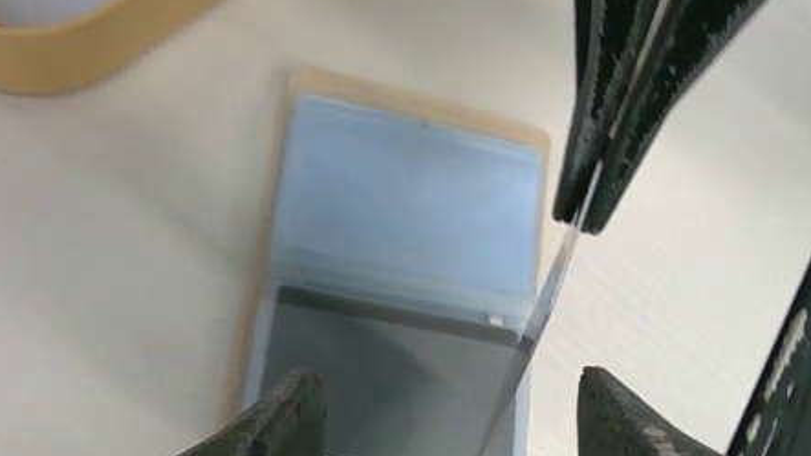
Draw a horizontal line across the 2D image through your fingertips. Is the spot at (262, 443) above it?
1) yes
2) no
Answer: 2
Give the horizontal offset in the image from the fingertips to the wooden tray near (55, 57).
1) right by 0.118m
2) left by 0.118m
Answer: 2
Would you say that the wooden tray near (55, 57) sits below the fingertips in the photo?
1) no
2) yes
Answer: 1
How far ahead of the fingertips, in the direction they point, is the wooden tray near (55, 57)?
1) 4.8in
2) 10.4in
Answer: 1
